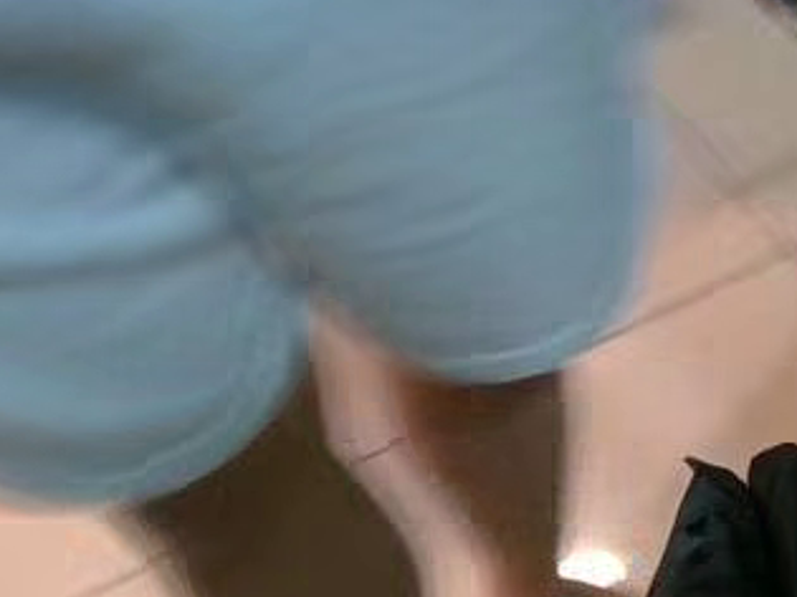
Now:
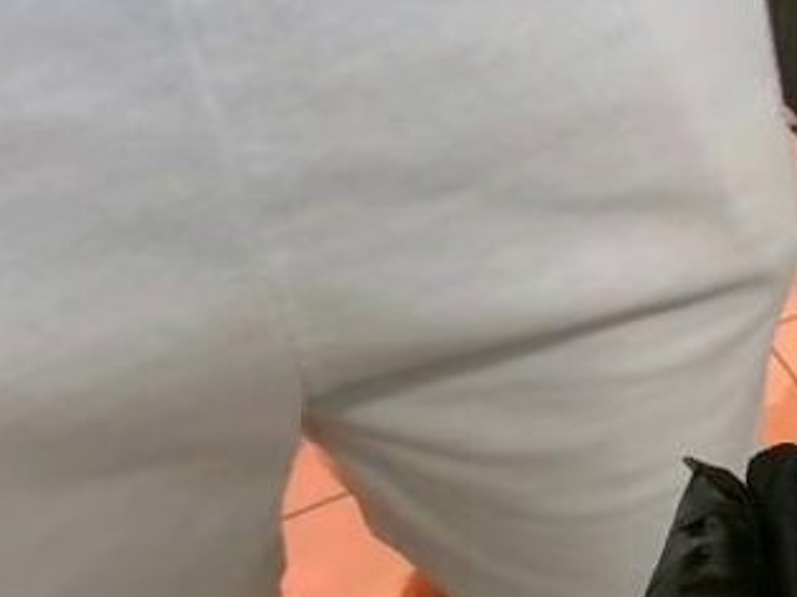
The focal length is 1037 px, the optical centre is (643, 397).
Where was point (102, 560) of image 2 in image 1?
moved
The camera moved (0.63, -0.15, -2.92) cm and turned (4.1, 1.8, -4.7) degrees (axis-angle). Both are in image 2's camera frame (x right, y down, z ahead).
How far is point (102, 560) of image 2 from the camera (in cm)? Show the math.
In image 1: it moved, so can't triangulate
Depth ≈ 22.1 cm
